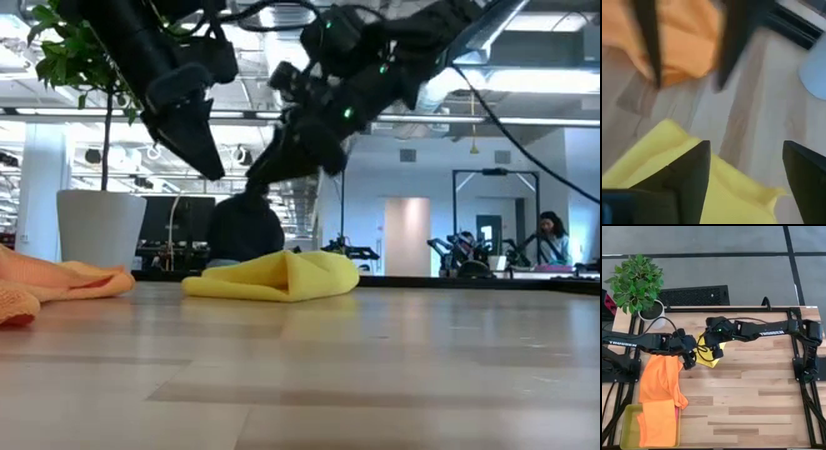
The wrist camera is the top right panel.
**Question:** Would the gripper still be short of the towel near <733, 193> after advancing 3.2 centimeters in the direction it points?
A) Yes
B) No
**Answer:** A

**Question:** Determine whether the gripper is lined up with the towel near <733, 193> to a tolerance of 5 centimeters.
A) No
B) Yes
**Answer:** A

